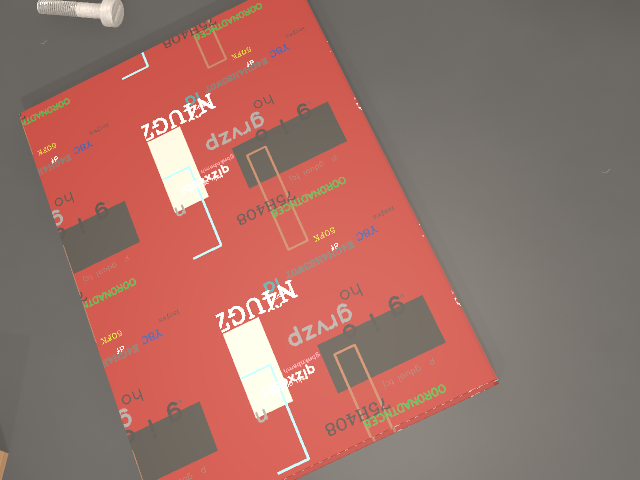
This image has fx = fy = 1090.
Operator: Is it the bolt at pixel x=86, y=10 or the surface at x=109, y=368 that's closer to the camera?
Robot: The surface at x=109, y=368.
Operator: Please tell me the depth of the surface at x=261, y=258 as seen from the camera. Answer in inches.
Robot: Roughly 19.6 inches.
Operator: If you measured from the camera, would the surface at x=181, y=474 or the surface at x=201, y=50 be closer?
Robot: The surface at x=181, y=474.
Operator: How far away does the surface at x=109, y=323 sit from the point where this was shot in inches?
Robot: Roughly 19.8 inches.
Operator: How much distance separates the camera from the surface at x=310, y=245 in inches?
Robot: Roughly 19.4 inches.
